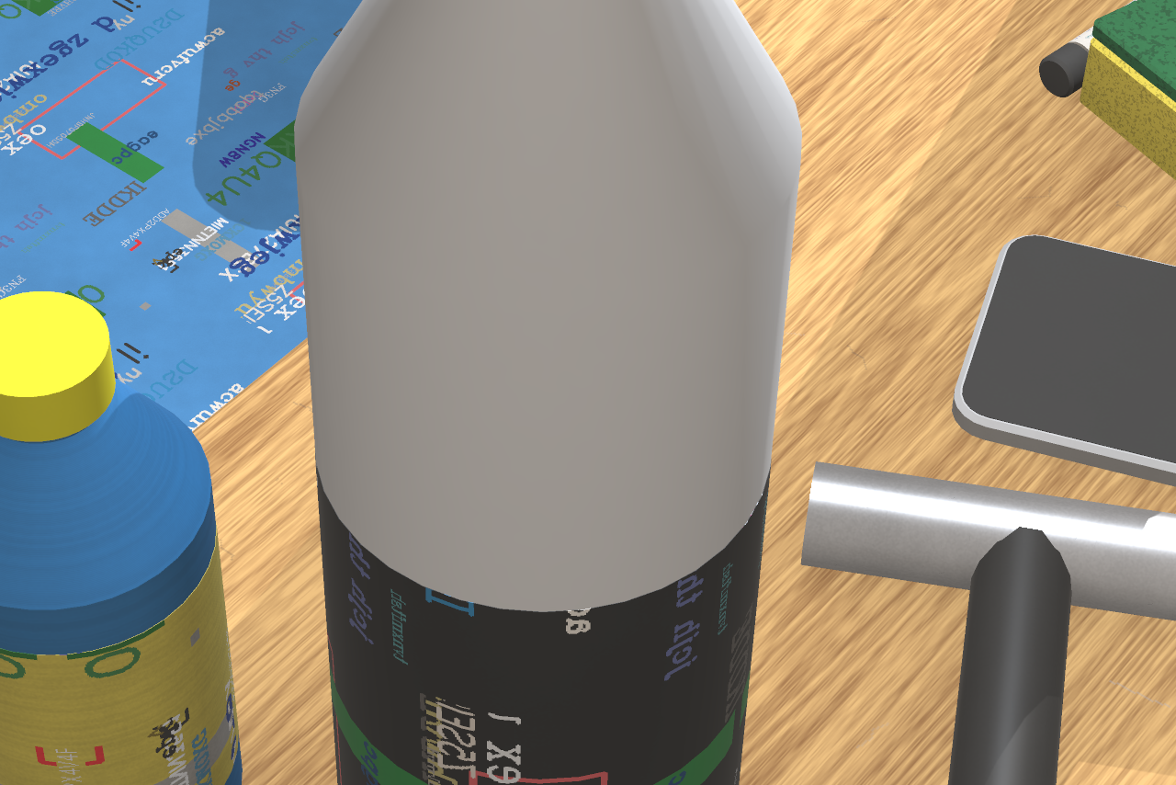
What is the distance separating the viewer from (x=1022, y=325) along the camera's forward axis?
78.9cm

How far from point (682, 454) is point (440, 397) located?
46 millimetres

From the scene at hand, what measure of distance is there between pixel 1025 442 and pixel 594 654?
0.843 ft

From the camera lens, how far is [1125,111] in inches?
33.37

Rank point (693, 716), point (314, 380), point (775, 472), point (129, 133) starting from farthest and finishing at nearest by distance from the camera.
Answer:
1. point (129, 133)
2. point (775, 472)
3. point (693, 716)
4. point (314, 380)

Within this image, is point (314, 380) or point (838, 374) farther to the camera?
point (838, 374)

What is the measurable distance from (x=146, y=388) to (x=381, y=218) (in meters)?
1.32

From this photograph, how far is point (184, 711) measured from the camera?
0.63 m

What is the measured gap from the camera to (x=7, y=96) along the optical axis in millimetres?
1961

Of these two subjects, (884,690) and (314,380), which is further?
(884,690)

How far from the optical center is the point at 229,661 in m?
0.66

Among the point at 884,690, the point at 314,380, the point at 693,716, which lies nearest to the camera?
the point at 314,380

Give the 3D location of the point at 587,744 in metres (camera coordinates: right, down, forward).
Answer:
(0.000, 0.068, 0.557)

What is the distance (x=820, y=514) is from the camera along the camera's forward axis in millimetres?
720

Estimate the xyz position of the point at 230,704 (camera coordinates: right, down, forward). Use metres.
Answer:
(-0.082, 0.071, 0.660)

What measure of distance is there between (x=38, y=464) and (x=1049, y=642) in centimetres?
25.1

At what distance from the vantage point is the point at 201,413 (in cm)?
176.1

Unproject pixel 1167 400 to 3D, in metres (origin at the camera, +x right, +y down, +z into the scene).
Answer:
(0.154, 0.002, 0.771)

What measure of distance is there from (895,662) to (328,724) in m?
0.14

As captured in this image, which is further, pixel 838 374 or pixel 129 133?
pixel 129 133

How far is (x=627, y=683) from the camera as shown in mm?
546

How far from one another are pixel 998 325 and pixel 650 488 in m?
0.30

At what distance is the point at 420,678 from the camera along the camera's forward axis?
55.0cm
